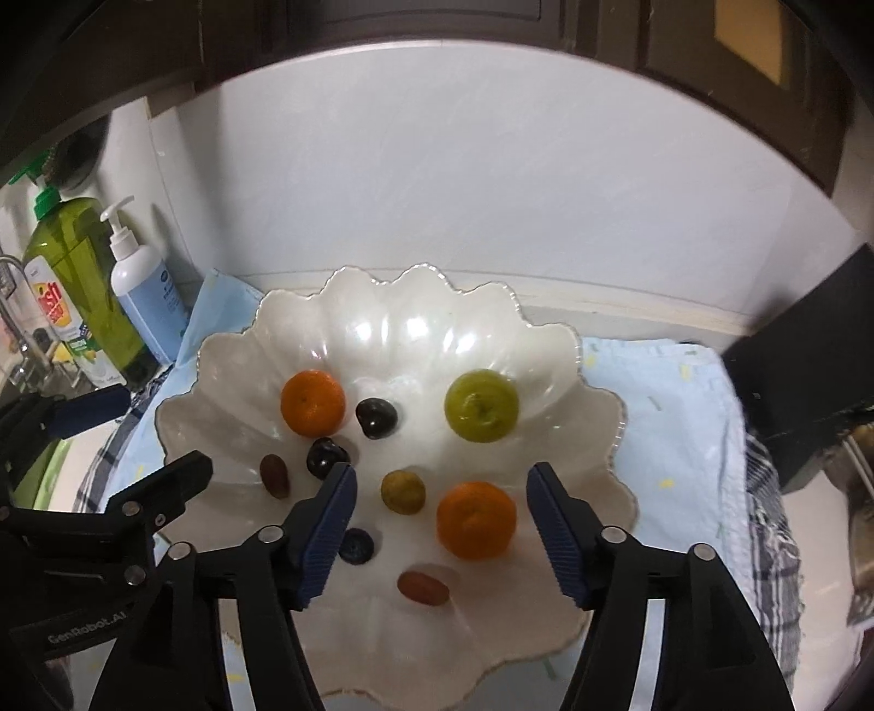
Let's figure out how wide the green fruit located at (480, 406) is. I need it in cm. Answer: around 4.6 centimetres
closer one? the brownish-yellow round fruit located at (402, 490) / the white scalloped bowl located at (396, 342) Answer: the brownish-yellow round fruit
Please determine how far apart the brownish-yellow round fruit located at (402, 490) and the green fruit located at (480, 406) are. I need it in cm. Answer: around 6.8 centimetres
